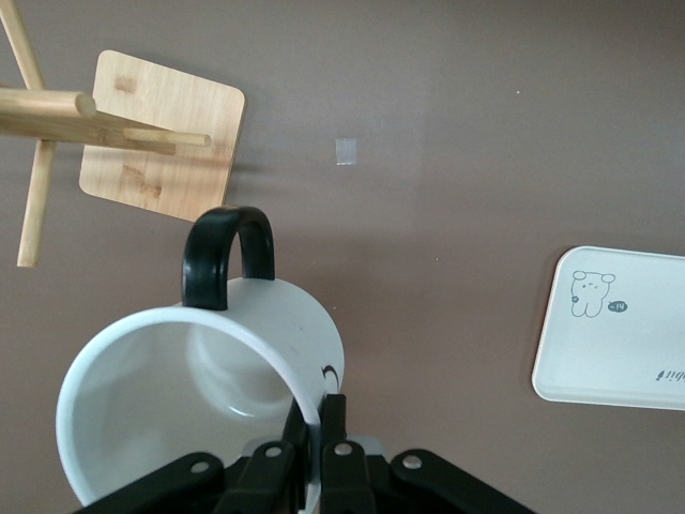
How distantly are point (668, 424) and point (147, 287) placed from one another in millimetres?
748

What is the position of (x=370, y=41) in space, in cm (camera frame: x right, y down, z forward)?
(2.8, -25.0, 46.7)

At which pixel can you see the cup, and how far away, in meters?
[215, 396], 0.213 meters

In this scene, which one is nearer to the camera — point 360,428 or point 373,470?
point 373,470

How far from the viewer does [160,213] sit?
0.491 metres

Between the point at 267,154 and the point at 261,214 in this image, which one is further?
the point at 267,154

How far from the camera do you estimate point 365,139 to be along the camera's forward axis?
48.9 centimetres

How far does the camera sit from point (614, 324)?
0.559m

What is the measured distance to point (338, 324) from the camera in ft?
1.752

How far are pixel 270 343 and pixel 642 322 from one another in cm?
60.7

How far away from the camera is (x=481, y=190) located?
1.675 feet

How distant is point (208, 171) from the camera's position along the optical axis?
1.564 ft

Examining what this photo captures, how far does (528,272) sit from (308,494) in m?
0.476

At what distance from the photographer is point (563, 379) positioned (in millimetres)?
568

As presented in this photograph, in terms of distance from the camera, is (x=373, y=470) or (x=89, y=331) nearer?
(x=373, y=470)

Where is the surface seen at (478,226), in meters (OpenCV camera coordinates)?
(0.167, -0.044, 0.520)

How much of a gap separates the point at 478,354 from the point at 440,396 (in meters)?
0.078

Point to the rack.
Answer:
(161, 138)

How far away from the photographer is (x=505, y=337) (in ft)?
1.815

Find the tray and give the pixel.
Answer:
(615, 352)
